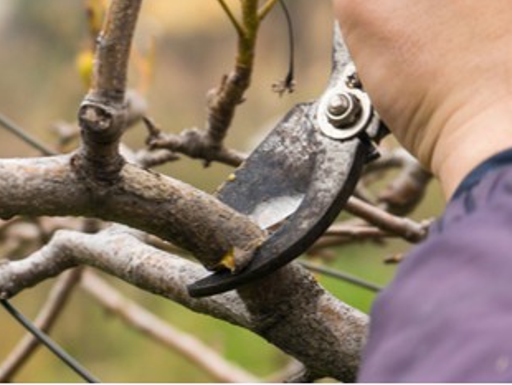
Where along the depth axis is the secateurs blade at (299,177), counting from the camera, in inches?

From the lens, the secateurs blade at (299,177) is about 19.2 in away.

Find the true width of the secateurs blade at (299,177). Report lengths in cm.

From the image, the width of the secateurs blade at (299,177) is estimated at 2.7 cm.

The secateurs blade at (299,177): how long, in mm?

End to end, the secateurs blade at (299,177) spans about 71 mm.

